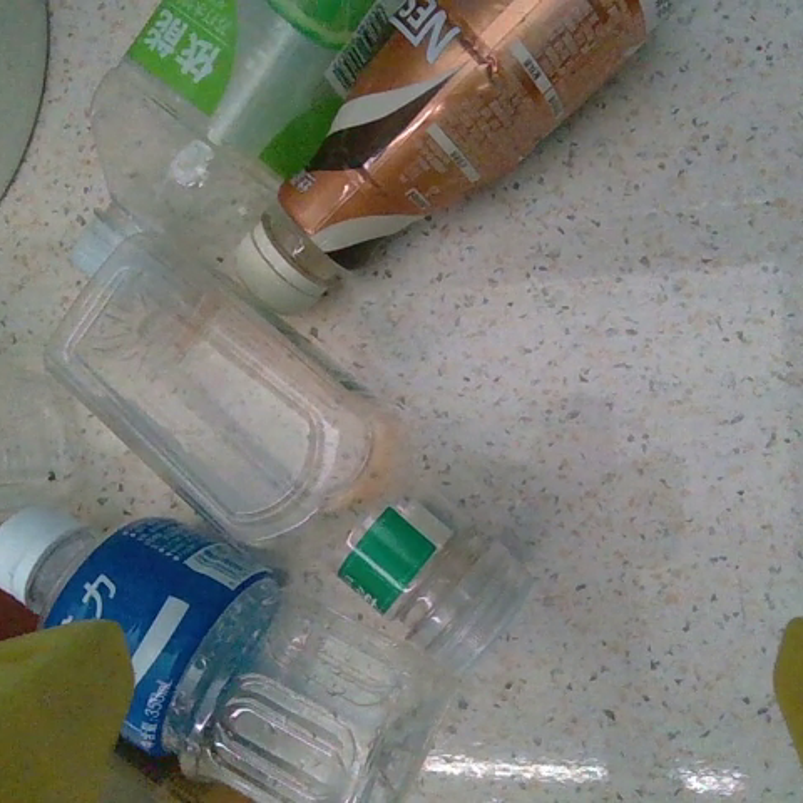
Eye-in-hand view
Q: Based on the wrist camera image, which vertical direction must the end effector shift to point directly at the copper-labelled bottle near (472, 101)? up
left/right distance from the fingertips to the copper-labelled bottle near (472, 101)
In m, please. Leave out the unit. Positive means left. -0.007
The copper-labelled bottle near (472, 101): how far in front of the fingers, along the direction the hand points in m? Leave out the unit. 0.134
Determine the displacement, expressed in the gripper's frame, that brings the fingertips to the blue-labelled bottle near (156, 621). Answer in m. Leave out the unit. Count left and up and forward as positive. (0.084, -0.066, 0.073)
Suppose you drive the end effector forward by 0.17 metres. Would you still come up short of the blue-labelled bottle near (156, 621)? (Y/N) N
